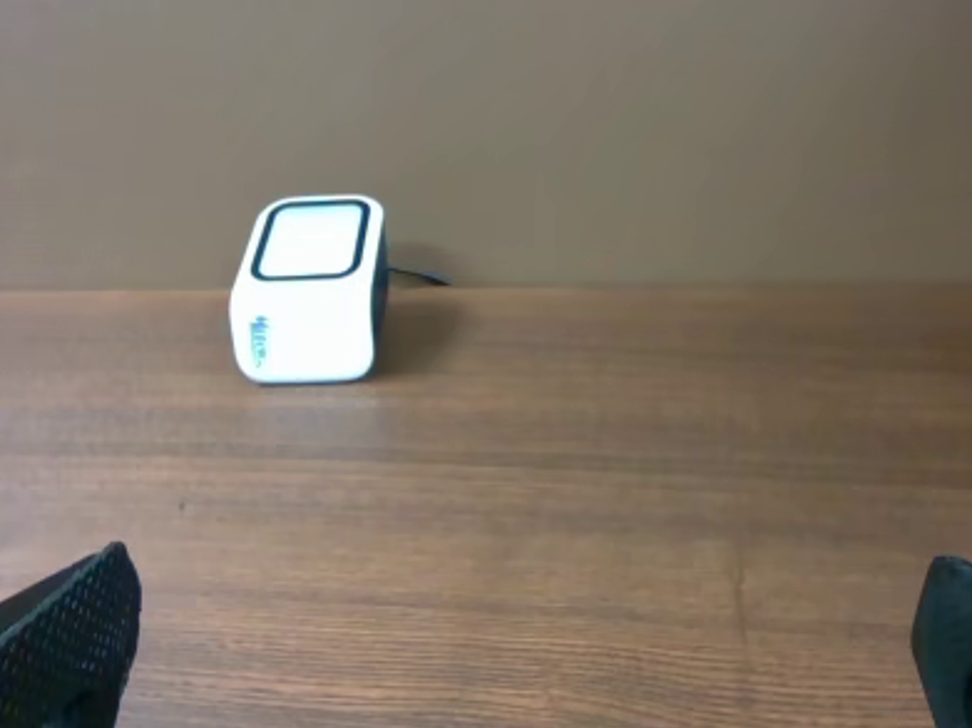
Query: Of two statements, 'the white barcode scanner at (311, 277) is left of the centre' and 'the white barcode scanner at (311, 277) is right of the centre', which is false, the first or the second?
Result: the second
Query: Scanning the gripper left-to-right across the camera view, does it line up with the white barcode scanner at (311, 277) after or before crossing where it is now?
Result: before
